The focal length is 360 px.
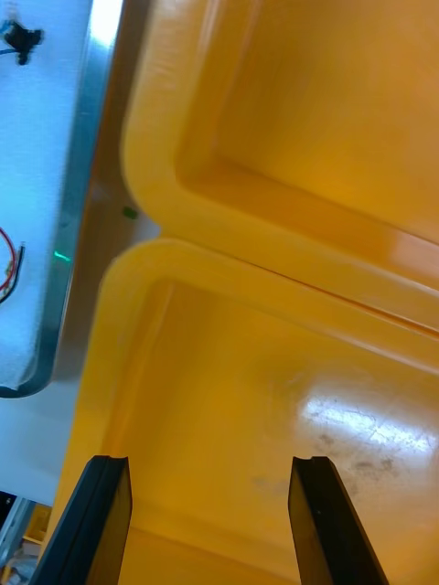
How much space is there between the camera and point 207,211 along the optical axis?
4.49 inches

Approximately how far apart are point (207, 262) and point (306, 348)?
112 mm

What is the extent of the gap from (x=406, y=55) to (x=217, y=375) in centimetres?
18.4

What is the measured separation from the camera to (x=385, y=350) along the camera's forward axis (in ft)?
0.427

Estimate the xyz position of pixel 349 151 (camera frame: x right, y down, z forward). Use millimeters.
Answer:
(62, -63, 160)

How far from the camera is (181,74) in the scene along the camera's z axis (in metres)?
0.099

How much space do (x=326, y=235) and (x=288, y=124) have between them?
0.064 metres

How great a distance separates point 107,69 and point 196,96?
5.6 centimetres

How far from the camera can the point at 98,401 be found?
15.7 centimetres

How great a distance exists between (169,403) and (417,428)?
0.521ft

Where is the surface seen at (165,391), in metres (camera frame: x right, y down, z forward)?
(-0.030, 0.065, 0.235)

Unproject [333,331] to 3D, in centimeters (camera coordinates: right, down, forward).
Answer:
(4.3, 1.4, 12.9)

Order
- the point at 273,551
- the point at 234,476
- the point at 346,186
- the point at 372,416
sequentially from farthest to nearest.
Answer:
the point at 273,551
the point at 234,476
the point at 372,416
the point at 346,186

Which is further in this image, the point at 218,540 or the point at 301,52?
the point at 218,540

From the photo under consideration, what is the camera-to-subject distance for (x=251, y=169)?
0.168m

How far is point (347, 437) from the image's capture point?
0.235 m

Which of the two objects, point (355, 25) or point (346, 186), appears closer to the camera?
point (355, 25)

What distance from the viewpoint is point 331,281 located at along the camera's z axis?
0.396 feet

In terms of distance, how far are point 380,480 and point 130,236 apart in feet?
0.771

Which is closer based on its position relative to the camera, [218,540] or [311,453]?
[311,453]

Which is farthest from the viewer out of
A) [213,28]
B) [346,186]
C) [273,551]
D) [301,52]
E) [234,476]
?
[273,551]

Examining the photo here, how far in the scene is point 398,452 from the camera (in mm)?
236

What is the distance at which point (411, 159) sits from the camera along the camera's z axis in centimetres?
15.9
